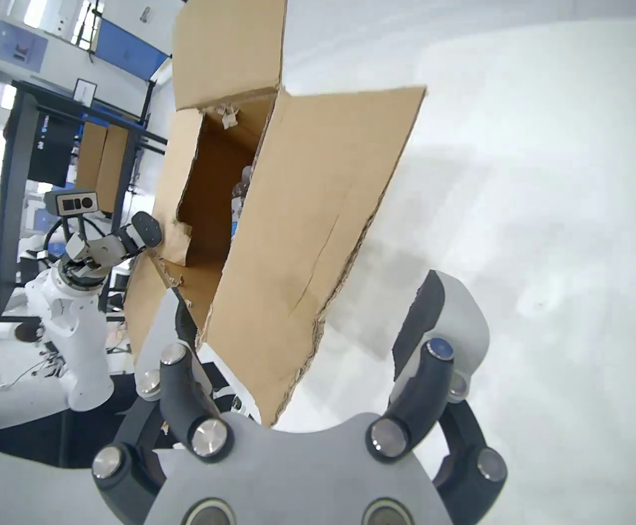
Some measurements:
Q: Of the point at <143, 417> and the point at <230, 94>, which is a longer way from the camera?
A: the point at <230, 94>
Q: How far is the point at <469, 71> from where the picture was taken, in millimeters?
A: around 240 mm
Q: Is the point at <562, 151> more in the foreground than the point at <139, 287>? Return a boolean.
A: true
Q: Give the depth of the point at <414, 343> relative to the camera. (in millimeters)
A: around 82 mm
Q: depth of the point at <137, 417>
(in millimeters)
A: around 70 mm
